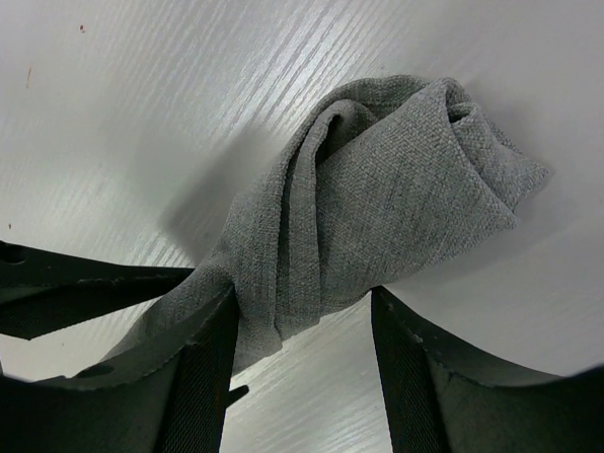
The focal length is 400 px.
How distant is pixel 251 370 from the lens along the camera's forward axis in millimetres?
203

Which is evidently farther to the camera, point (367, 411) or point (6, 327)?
point (367, 411)

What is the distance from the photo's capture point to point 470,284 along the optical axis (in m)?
0.143

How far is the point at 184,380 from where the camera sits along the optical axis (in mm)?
80

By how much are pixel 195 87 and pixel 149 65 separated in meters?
0.024

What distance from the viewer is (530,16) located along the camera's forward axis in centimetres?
11.1

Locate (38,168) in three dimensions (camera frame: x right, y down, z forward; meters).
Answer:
(-0.143, -0.031, 0.216)

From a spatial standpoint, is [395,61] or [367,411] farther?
[367,411]

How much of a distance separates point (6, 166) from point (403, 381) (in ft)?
0.802

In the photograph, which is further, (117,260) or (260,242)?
(117,260)

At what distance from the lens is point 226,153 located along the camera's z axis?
16.6cm

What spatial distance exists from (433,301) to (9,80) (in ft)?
0.752

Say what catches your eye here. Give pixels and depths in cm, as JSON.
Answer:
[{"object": "napkin", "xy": [392, 214], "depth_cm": 12.1}]

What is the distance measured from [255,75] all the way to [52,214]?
0.503ft

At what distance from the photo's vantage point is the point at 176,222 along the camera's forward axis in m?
0.189

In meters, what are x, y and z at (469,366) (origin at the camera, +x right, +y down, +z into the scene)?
(0.030, 0.025, 0.070)

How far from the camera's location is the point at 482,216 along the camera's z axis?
0.114 m

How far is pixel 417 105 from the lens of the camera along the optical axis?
0.373ft
